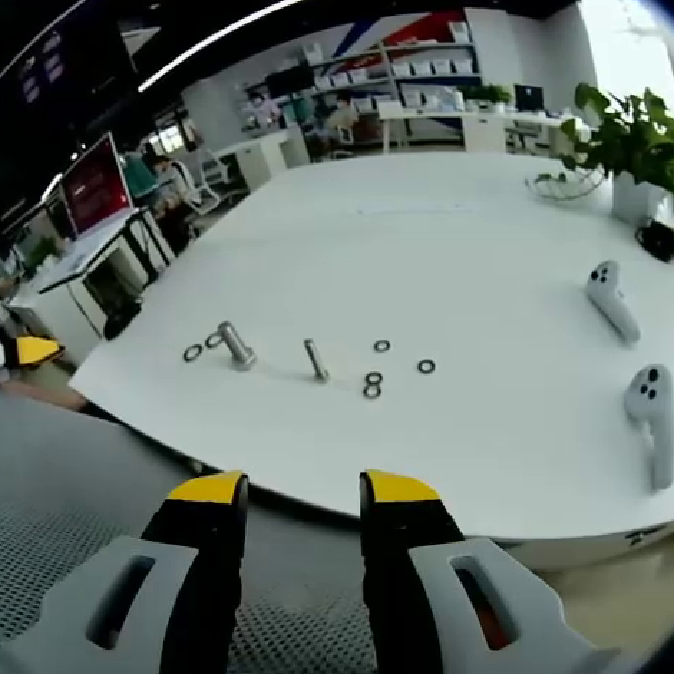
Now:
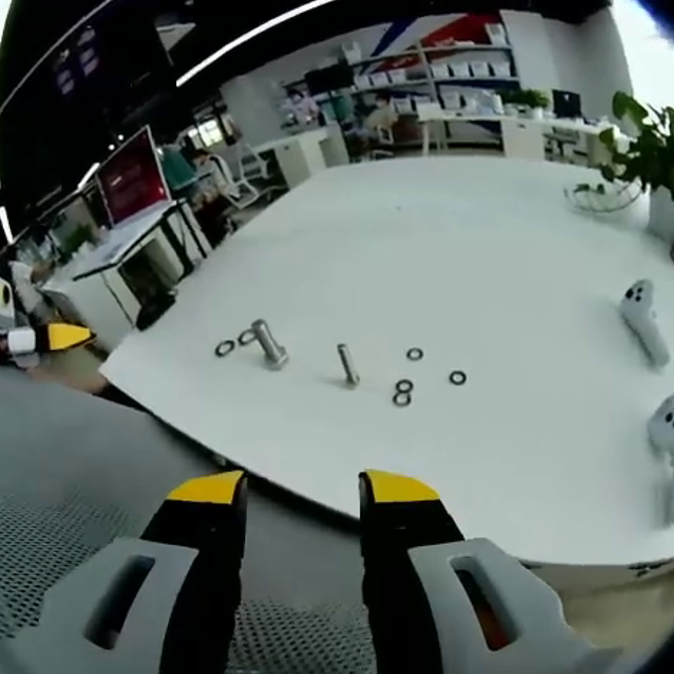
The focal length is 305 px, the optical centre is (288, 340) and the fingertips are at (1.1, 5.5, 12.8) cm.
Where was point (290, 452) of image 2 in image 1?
[263, 452]
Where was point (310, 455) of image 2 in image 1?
[283, 454]
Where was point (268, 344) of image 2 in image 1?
[236, 346]
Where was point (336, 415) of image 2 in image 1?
[306, 413]
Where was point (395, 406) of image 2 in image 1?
[365, 399]
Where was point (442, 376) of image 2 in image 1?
[410, 366]
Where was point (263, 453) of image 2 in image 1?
[236, 456]
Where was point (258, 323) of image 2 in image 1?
[224, 325]
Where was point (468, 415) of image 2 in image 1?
[439, 402]
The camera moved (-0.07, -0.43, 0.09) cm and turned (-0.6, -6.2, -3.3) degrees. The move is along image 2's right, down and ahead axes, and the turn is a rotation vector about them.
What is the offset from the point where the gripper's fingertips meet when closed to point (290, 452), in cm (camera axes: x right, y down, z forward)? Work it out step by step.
Match in image 1: (263, 452)
Lens distortion: small
Corrected for the turn = (263, 452) rotated by (0.6, 6.2, 3.3) degrees = (290, 447)
Parallax in y = 447 − 452 = -5 px, too small to triangulate
Depth by eye ≈ 29.9 cm
Right of the camera ≈ 0.2 cm
Down from the camera ≈ 11.6 cm
Offset = (right, down, depth) − fingertips = (0.2, 11.6, 29.9) − (1.1, 5.5, 12.8) = (-0.9, 6.1, 17.1) cm
Between the fingers? no
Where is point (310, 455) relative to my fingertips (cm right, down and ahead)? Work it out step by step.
Match in image 1: (283, 454)
Lens distortion: small
Corrected for the turn = (283, 454) rotated by (0.6, 6.2, 3.3) degrees = (310, 451)
Parallax in y = 451 − 455 = -4 px, too small to triangulate
Depth by eye ≈ 28.9 cm
Right of the camera ≈ 2.2 cm
Down from the camera ≈ 11.5 cm
Offset = (right, down, depth) − fingertips = (2.2, 11.5, 28.9) − (1.1, 5.5, 12.8) = (1.1, 6.0, 16.1) cm
Between the fingers? no
